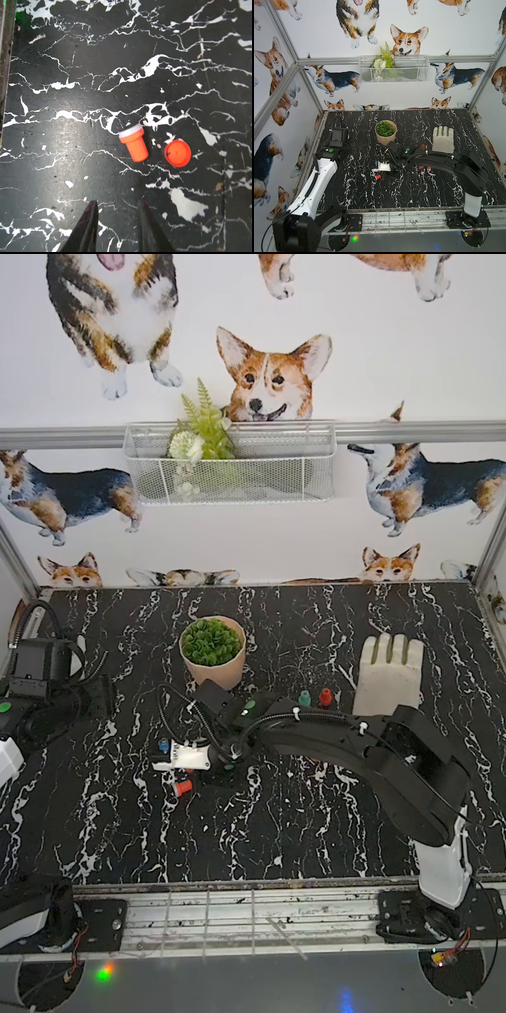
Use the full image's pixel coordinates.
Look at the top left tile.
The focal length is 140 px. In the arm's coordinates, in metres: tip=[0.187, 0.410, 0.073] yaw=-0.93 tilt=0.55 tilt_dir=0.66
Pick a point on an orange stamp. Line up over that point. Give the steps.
Orange stamp: pixel (133, 144)
Going straight down, the gripper lands at: (120, 182)
Gap right in the image ≈ 0.013 m
Gap up in the image ≈ 0.039 m
Image right, in the arm's axes = (cos(yaw), sin(yaw)) = (cos(-0.93), sin(-0.93)) = (0.598, -0.802)
Image up, in the arm's axes = (-sin(yaw), cos(yaw)) = (0.802, 0.598)
Move = gap right × image right + gap up × image up = 0.013 × (0.598, -0.802) + 0.039 × (0.802, 0.598) = (0.039, 0.013) m
Target = tip + move = (0.187, 0.410) + (0.039, 0.013) = (0.226, 0.423) m
Length of the move = √(0.039² + 0.013²) = 0.041 m
Lined up before the move (within 0.02 m)? 0.041 ≥ 0.02, so no
